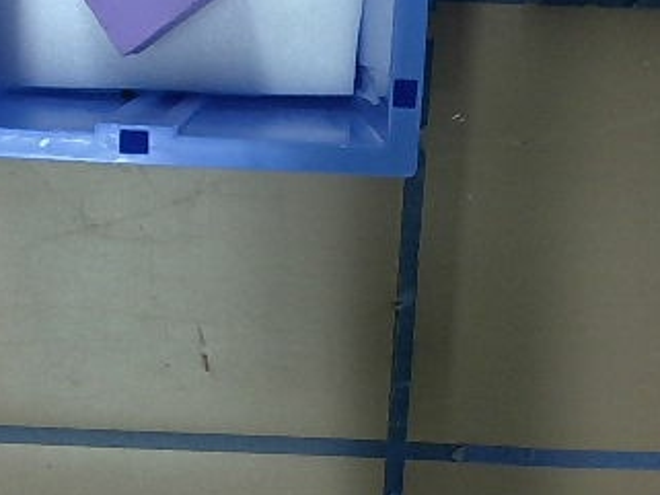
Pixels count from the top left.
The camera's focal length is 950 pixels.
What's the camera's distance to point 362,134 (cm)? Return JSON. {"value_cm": 36.3}
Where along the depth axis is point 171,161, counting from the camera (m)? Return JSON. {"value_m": 0.331}
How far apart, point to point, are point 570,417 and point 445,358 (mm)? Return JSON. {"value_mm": 74}
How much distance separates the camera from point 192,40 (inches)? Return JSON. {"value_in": 16.8}
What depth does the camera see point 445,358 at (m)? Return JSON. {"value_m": 0.504}
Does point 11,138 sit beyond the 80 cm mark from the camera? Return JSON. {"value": false}
